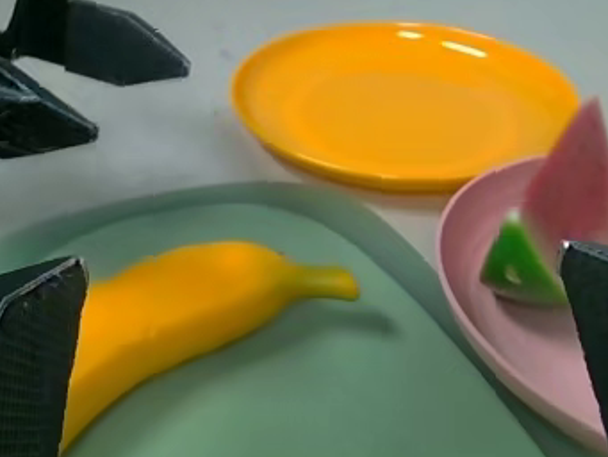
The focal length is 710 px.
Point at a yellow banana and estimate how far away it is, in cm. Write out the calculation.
Position in the image: (179, 306)
Opposite edges: (152, 257), (202, 354)
Size in pixels = √((202 - 152)² + (354 - 257)²) = 109 px
True size ≈ 4.0 cm
Depth = focal length · true size / size in pixels = 710 · 4.0 / 109 = 26.1 cm
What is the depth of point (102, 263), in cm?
30.3
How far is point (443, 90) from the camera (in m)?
0.43
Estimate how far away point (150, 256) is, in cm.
30.7
